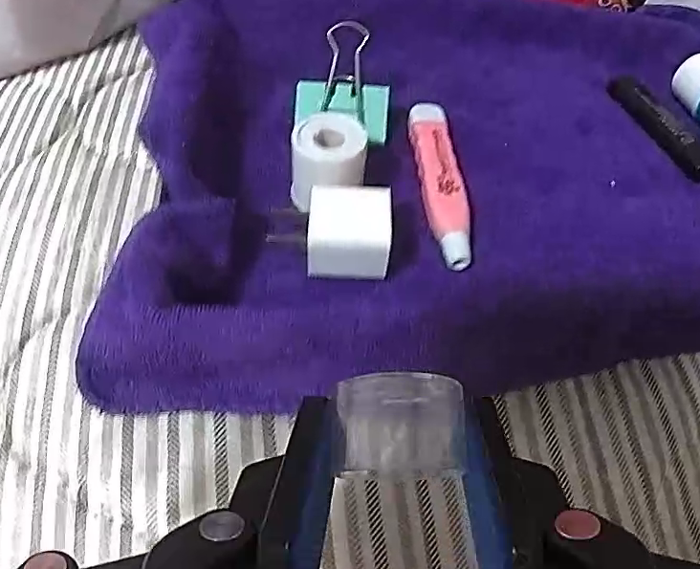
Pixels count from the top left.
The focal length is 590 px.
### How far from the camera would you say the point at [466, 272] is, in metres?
0.221 m

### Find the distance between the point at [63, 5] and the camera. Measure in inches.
10.2 in

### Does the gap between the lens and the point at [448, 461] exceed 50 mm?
yes

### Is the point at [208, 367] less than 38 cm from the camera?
yes

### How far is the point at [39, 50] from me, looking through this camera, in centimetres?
27.8 cm

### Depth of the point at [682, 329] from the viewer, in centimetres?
19.3 cm

